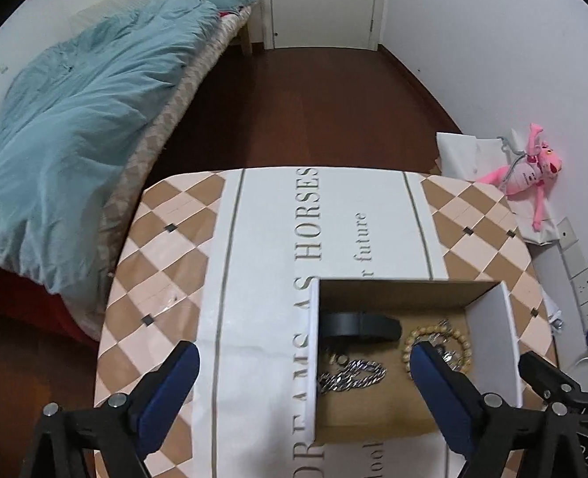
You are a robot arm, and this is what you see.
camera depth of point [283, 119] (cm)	121
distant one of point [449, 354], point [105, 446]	point [449, 354]
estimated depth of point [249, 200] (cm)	34
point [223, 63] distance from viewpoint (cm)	172
